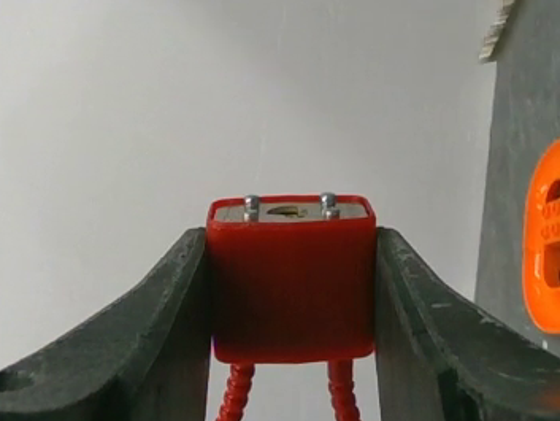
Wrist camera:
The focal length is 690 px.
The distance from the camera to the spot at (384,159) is 29 inches.
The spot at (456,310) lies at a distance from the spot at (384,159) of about 25 inches.
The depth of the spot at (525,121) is 25 inches.
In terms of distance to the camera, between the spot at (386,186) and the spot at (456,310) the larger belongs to the spot at (386,186).
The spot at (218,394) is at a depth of 27 inches.
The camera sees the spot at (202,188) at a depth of 28 inches.
